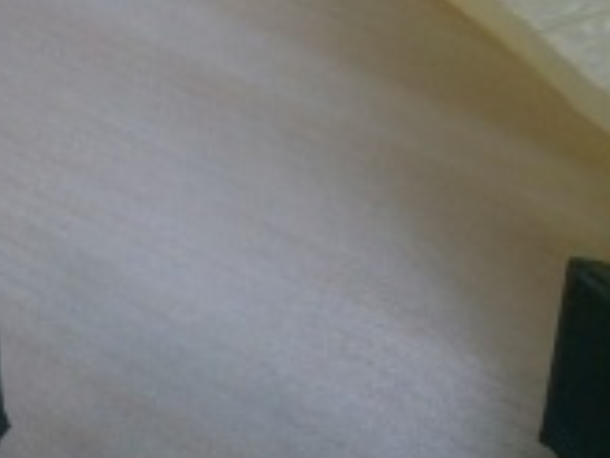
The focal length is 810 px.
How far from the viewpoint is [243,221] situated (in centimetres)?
12.8

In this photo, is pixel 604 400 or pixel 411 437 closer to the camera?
pixel 604 400

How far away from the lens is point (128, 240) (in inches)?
4.98

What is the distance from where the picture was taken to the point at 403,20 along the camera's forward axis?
145 mm

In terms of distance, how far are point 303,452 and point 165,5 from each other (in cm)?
8.2

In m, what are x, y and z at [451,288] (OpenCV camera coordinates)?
(0.021, 0.009, 0.125)

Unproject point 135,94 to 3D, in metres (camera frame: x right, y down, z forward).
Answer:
(-0.029, -0.023, 0.138)

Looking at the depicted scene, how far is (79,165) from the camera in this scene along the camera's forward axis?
132mm

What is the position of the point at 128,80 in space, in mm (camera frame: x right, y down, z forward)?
(-31, -26, 139)

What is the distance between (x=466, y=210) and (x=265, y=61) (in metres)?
0.043

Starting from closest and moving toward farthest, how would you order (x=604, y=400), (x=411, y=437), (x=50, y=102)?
(x=604, y=400), (x=411, y=437), (x=50, y=102)

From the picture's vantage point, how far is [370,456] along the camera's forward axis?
0.374 ft

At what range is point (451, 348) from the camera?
0.121 metres

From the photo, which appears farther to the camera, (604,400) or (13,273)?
(13,273)

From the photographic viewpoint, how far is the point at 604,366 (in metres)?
0.088

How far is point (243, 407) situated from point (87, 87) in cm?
6.2

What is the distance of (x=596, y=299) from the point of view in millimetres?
89

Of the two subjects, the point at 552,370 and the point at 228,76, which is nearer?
the point at 552,370

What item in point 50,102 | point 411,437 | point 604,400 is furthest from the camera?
point 50,102

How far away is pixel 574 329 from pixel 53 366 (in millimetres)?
72

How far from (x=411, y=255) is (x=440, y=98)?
0.029 m

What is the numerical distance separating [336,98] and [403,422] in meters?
0.055

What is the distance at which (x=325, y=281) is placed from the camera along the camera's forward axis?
0.409 ft
